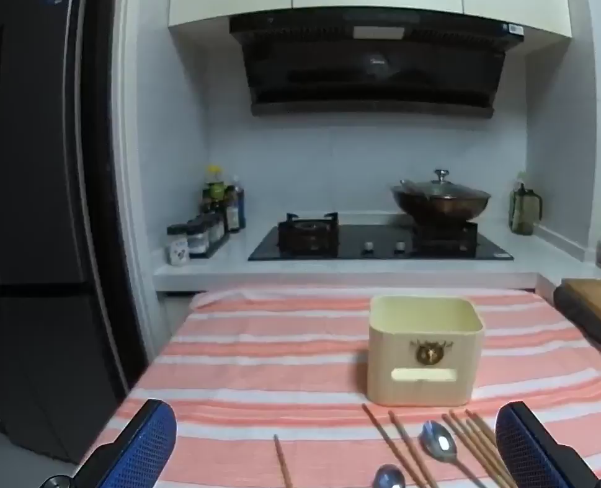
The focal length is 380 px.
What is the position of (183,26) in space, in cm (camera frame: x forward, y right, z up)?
(102.4, -37.4, 68.7)

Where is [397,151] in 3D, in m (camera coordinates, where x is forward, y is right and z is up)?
(1.396, 0.361, 0.357)

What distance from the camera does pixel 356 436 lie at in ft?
1.463

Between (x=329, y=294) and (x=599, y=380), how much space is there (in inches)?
23.94

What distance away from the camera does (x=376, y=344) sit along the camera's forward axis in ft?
1.605

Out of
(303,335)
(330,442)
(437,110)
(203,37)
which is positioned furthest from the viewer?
(437,110)

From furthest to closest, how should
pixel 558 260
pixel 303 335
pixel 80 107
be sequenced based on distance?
pixel 558 260, pixel 80 107, pixel 303 335

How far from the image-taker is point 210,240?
1.162 meters

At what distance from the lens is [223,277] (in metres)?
0.949

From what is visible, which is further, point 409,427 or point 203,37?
point 203,37

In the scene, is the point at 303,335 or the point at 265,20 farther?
the point at 265,20

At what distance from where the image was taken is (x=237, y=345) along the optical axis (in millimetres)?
702

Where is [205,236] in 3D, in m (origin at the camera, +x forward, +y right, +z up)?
(1.102, -0.278, 0.026)

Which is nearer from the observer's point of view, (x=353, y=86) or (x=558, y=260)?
(x=558, y=260)

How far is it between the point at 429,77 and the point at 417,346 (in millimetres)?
1036

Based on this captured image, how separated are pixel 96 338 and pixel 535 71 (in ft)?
5.754

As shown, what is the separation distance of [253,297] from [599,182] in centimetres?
102.9

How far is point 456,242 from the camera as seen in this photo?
3.615ft

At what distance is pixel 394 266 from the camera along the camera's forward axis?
0.941 metres

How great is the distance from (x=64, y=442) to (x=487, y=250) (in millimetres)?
1661

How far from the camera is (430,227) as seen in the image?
1139 millimetres

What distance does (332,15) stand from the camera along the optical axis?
0.964m

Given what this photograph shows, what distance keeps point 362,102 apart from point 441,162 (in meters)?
0.383
